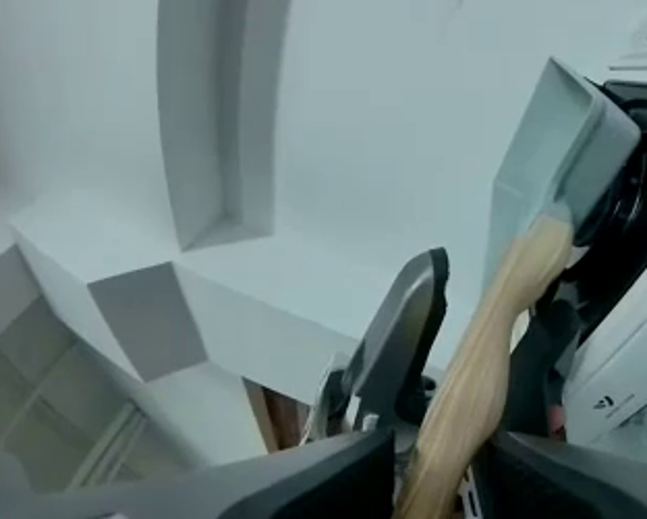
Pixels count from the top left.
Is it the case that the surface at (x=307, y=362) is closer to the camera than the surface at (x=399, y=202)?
No

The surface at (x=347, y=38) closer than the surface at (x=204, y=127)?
Yes

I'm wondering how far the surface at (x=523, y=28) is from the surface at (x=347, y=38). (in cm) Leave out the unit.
28.3

